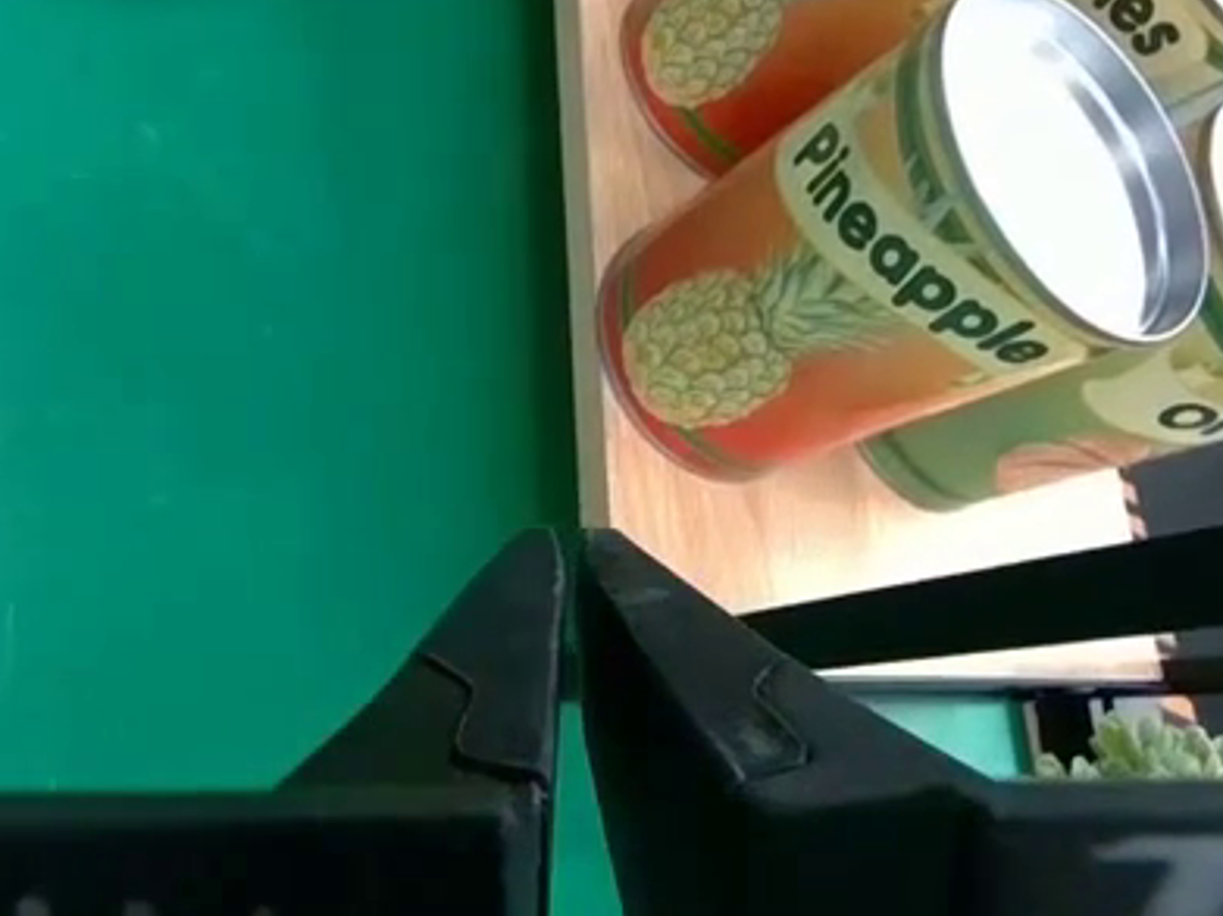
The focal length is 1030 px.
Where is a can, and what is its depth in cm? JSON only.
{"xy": [930, 248], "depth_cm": 16.0}
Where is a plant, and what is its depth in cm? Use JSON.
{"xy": [1146, 748], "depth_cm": 23.1}
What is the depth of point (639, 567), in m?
0.09
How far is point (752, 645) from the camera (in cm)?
7.7
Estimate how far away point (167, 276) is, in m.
0.23
